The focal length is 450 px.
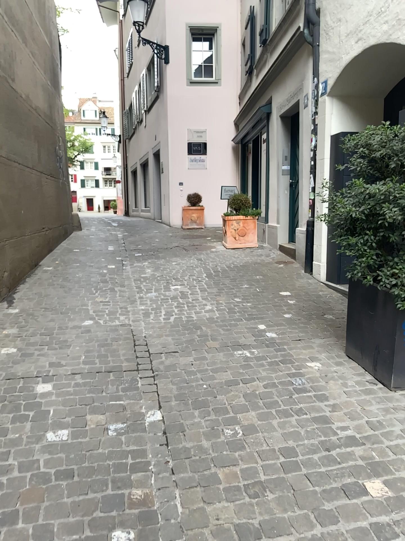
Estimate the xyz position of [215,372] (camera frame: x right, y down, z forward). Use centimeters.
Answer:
(9, 73, 307)

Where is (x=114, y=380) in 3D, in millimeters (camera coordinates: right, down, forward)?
(-577, 761, 2957)

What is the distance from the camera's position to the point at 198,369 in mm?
3115

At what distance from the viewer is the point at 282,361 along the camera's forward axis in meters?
3.19

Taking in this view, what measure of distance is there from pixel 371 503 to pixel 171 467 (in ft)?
2.92

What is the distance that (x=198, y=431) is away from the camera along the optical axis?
2.40m

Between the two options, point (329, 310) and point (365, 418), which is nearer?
point (365, 418)

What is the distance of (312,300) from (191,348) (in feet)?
5.54

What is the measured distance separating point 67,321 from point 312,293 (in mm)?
2543

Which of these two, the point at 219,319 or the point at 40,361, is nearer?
the point at 40,361

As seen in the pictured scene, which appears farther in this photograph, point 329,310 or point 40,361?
point 329,310

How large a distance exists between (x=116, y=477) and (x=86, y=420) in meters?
0.50

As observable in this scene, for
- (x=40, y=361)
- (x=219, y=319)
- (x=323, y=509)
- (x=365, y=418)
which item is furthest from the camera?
(x=219, y=319)

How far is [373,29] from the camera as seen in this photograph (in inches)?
154

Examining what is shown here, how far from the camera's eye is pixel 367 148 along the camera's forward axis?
114 inches

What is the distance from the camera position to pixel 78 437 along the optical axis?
232cm

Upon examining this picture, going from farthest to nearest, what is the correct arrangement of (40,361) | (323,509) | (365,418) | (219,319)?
(219,319), (40,361), (365,418), (323,509)

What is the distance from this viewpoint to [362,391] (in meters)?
2.73

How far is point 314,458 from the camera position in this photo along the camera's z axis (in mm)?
2150

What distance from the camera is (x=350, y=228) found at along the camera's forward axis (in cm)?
302

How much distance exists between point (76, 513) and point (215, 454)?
0.70 meters

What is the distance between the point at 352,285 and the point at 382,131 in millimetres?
999

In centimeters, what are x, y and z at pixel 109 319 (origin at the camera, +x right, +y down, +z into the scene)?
(-84, 50, 412)
